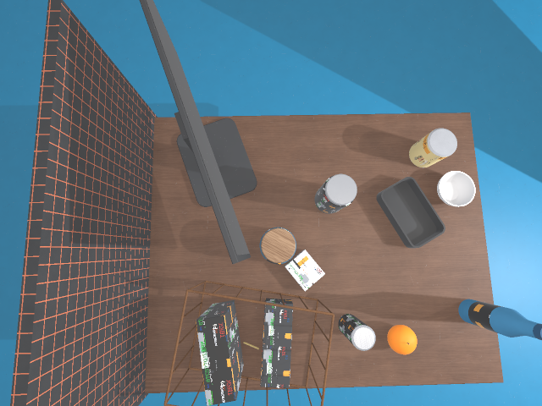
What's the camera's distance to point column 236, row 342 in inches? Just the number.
28.8

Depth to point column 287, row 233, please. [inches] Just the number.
29.1

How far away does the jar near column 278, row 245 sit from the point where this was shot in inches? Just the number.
28.9

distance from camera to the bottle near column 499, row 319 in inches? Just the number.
26.9

